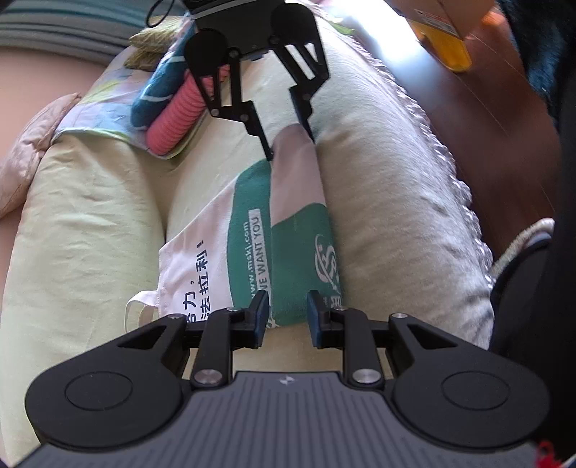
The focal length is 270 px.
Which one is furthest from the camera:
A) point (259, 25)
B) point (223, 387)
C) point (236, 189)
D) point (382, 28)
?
point (382, 28)

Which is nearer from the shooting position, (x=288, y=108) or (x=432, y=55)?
(x=288, y=108)

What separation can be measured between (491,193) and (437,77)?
1.217 feet

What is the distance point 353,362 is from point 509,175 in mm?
583

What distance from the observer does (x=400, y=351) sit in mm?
75

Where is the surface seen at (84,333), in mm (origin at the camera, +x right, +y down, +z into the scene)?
(-433, 209, 419)

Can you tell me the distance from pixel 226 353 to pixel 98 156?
820mm

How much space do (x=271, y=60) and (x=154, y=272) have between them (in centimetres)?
53.3

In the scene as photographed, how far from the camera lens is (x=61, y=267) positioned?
1.481 feet

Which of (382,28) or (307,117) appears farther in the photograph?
(382,28)

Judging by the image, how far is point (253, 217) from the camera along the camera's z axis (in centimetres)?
25.2

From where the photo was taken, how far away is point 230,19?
18.6cm

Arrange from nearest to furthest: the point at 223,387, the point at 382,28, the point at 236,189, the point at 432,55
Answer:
the point at 223,387 < the point at 236,189 < the point at 432,55 < the point at 382,28

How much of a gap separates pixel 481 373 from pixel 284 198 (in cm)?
18.9

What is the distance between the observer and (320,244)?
187 millimetres

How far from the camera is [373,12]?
30.94 inches

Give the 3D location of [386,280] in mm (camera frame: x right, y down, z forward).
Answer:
(64, 30, 166)

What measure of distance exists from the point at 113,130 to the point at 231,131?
0.507m

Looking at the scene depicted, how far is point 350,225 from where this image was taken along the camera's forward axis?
0.193m

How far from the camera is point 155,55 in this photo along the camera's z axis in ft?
2.713

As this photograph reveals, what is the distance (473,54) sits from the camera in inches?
18.42

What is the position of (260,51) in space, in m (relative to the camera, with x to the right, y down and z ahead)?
(-0.027, -0.171, 0.208)

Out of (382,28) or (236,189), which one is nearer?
(236,189)
